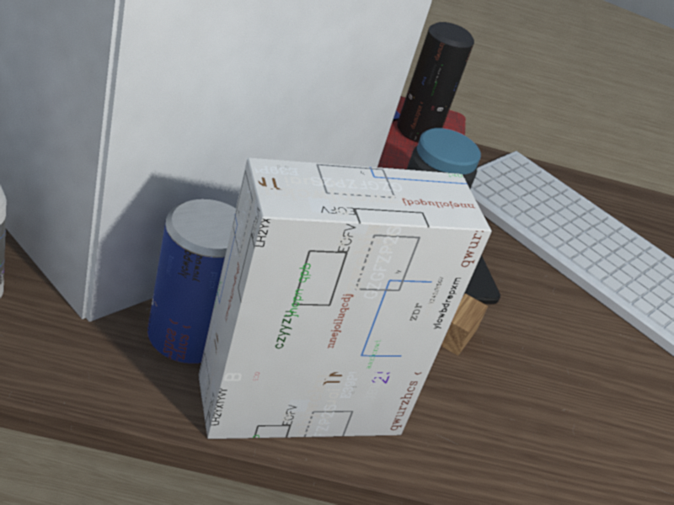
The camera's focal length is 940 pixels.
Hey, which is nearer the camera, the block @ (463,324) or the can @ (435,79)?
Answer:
The block is closer to the camera.
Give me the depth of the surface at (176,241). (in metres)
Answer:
Roughly 0.68 m.
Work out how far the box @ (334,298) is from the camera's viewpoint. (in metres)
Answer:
That's 0.63 m.
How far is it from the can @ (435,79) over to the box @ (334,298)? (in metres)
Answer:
Approximately 0.49 m.
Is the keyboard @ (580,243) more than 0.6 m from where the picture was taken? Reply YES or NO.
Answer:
YES
